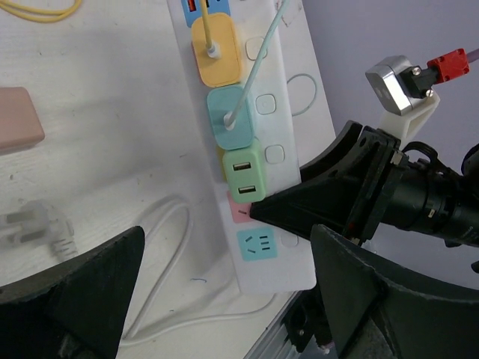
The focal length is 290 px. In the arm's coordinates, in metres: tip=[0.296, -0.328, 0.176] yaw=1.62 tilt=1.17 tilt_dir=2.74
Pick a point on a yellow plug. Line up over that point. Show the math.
Yellow plug: at (220, 71)
Going straight down, the gripper lands at: (103, 225)
Gap right in the picture ≈ 0.012 m
Gap up in the picture ≈ 0.098 m
Picture right, in the arm's axes = (cos(yaw), sin(yaw)) = (cos(1.62), sin(1.62)) = (-0.049, 0.999)
Picture up, in the arm's axes = (-sin(yaw), cos(yaw)) = (-0.999, -0.049)
Move = gap right * picture right + gap up * picture up = 0.012 * (-0.049, 0.999) + 0.098 * (-0.999, -0.049) = (-0.098, 0.007) m
Goal = tip + move = (0.296, -0.328) + (-0.098, 0.007) = (0.198, -0.321) m
Length of the move = sqrt((-0.098)^2 + 0.007^2) = 0.098 m
Lined up to begin with (within 0.02 m)? 0.098 >= 0.02, so no
